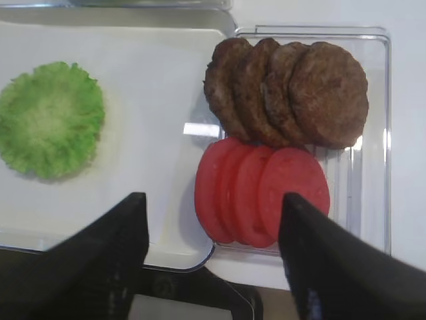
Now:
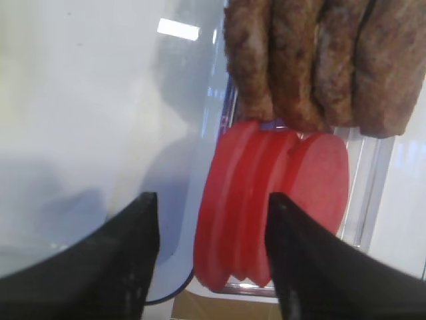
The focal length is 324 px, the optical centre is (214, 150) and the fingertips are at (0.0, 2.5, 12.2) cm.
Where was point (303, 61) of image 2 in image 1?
[251, 101]
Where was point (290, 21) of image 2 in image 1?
[240, 82]
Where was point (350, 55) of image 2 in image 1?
[282, 95]
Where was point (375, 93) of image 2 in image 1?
[305, 114]
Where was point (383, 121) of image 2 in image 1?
[318, 130]
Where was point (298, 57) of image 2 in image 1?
[247, 99]
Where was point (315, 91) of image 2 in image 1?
[269, 118]
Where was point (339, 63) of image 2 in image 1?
[275, 100]
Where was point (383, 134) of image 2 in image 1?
[329, 142]
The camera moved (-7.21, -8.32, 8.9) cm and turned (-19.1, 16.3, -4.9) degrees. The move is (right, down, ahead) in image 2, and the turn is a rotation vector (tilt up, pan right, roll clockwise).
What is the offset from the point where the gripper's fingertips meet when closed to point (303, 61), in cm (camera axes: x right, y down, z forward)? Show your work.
Same point in image 1: (251, 101)
Lens distortion: small
Without the rotation = (251, 101) rotated by (19.1, -16.3, 4.9) degrees = (166, -22)
Shift in x = 166 − 303 = -137 px
Pixels from centre = 166 − 214 = -48 px
Depth = (focal length × move right − pixels from centre × move ahead) / shift = (324 × (-7.21) − (-48) × 8.9) / (-137) = (-2336.04 − (-427.2)) / (-137) = -1908.84 / (-137) = 13.9 cm
Right of the camera = (x − centre x) × depth / focal length = (303 − 214) × 13.9 / 324 = 3.8 cm
Down from the camera = (y − centre y) × depth / focal length = (61 − 150) × 13.9 / 324 = -3.8 cm
Offset = (right, down, depth) − fingertips = (3.8, -3.8, 13.9) − (0.0, 2.5, 12.2) = (3.8, -6.3, 1.7) cm
Between the fingers? no
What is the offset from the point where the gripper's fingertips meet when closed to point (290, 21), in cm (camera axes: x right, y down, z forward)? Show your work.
Same point in image 1: (240, 82)
Lens distortion: small
Without the rotation = (240, 82) rotated by (19.1, -16.3, 4.9) degrees = (155, -49)
Shift in x = 155 − 290 = -135 px
Pixels from centre = 155 − 214 = -59 px
Depth = (focal length × move right − pixels from centre × move ahead) / shift = (324 × (-7.21) − (-59) × 8.9) / (-135) = (-2336.04 − (-525.1)) / (-135) = -1810.94 / (-135) = 13.4 cm
Right of the camera = (x − centre x) × depth / focal length = (290 − 214) × 13.4 / 324 = 3.1 cm
Down from the camera = (y − centre y) × depth / focal length = (21 − 150) × 13.4 / 324 = -5.3 cm
Offset = (right, down, depth) − fingertips = (3.1, -5.3, 13.4) − (0.0, 2.5, 12.2) = (3.1, -7.8, 1.2) cm
Between the fingers? no
